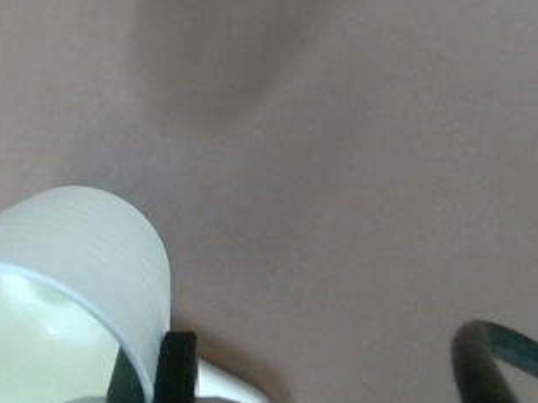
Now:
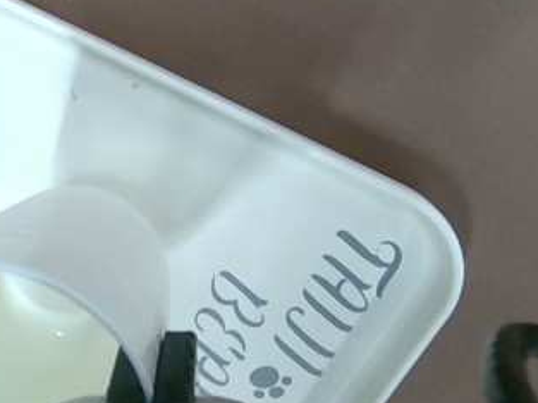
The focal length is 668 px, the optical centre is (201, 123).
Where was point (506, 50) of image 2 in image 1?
[316, 304]
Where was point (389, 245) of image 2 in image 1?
out of view
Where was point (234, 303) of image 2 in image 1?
out of view
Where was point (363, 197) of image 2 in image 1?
[220, 386]
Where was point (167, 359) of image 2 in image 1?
on the gripper
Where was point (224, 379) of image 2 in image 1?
out of view
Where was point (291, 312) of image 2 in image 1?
out of view
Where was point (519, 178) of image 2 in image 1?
[326, 381]
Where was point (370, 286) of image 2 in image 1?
out of view
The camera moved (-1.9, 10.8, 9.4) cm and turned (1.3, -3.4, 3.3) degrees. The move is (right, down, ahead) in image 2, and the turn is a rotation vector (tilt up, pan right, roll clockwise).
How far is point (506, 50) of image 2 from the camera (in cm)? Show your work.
In image 1: (316, 304)
Lens distortion: small
With the camera's turn undone = (316, 304) rotated by (-1.3, 3.4, -3.3) degrees = (369, 315)
Shift in y = 315 - 50 = 265 px
Pixels from centre = 315 - 123 = 192 px
Depth = (focal length * move down - pixels from centre * move ahead) / shift = (668 * 10.8 - 192 * 9.4) / 265 = (7214.4 - 1804.8) / 265 = 5409.6 / 265 = 20.4 cm
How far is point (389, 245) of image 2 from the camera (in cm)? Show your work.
In image 1: out of view, so can't triangulate
Depth: about 22.6 cm
